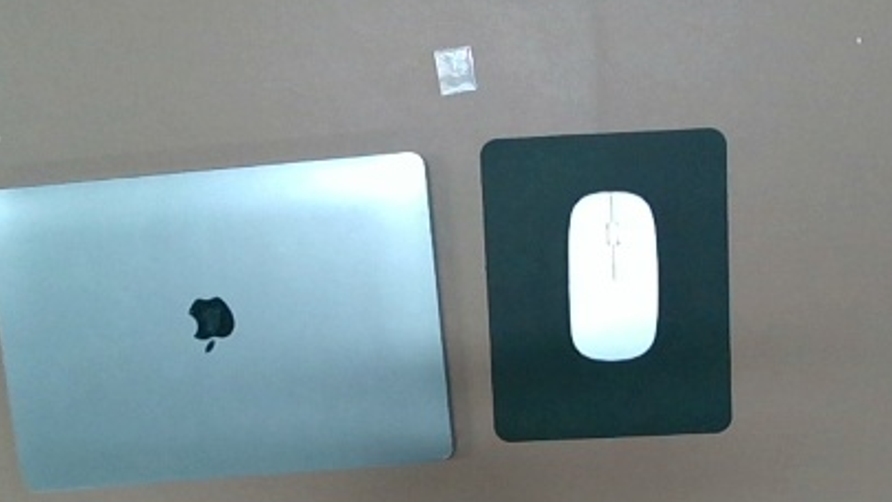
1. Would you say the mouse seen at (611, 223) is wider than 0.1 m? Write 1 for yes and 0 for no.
0
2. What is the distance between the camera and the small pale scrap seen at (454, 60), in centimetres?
About 56.2 cm from the camera.
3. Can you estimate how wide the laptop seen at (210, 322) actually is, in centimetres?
20.7 cm or so.
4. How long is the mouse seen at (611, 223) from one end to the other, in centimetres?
Approximately 11.3 cm.
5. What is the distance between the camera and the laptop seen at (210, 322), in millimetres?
Roughly 575 mm from the viewpoint.
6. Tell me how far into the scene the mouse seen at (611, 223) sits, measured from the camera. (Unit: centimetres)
Maybe 57.0 cm.
